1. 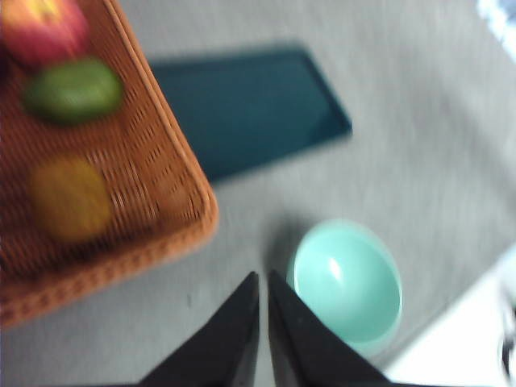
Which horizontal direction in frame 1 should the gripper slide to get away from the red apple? Right
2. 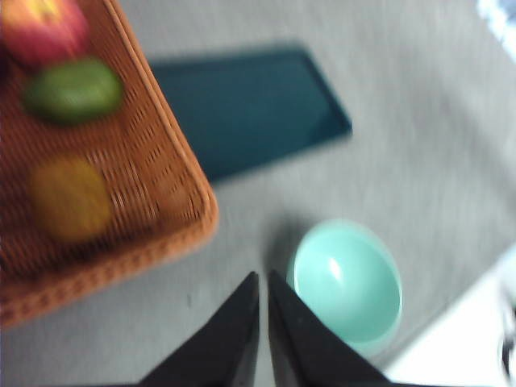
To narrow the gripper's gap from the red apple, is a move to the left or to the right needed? Left
